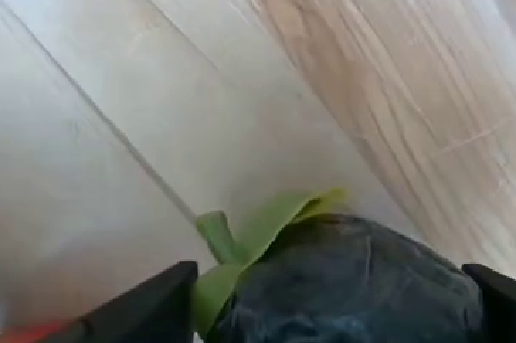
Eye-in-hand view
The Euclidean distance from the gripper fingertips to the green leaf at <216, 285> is 3.0 cm.
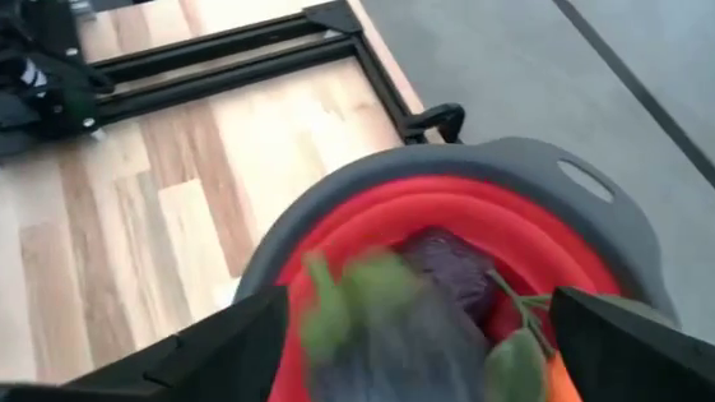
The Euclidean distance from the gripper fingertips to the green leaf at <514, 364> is 9.3 cm.
